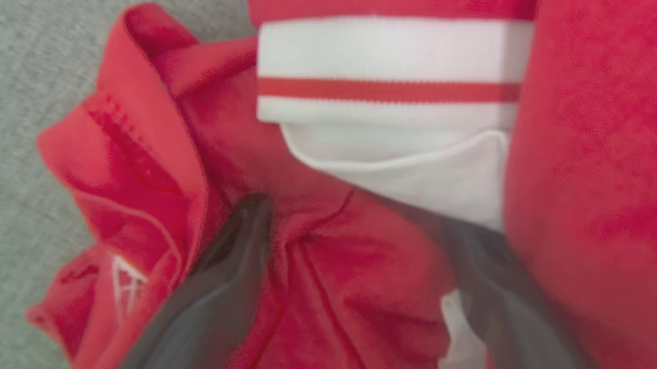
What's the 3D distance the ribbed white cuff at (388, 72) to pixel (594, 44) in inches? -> Around 1.3 inches, point to point.
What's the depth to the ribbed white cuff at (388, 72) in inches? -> Roughly 3.0 inches.
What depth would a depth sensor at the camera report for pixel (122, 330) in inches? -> That's 3.6 inches.
